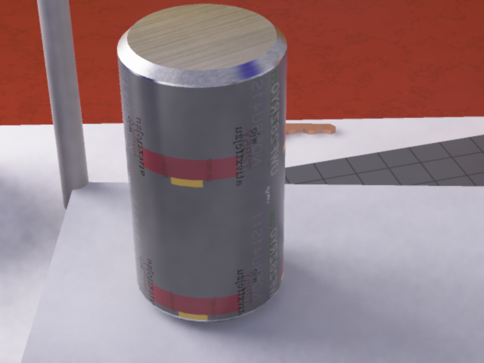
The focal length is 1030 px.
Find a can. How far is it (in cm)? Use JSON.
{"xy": [206, 158], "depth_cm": 39.0}
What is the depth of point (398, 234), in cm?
49.3
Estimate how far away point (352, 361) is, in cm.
42.1
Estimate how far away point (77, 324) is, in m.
0.441
